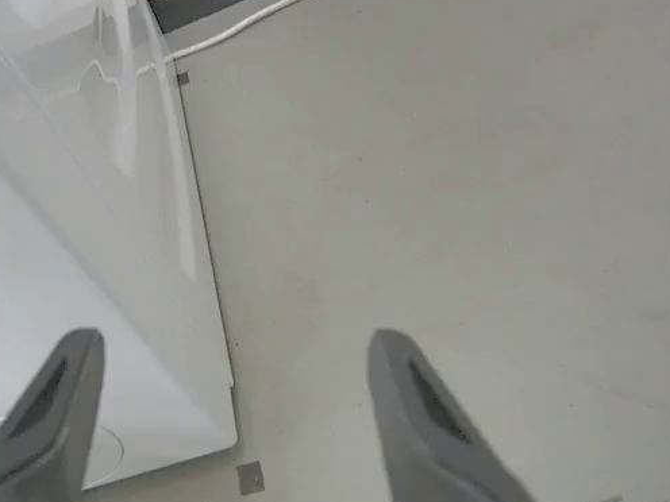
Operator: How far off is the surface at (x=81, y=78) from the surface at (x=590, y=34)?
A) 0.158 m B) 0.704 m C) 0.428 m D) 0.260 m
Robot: C
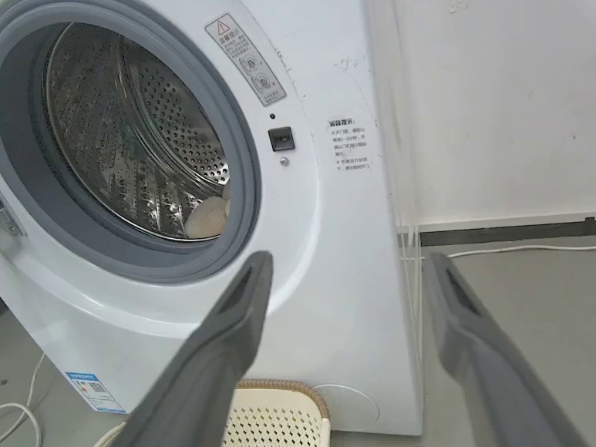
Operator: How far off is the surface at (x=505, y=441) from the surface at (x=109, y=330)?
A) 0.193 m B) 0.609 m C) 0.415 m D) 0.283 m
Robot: B
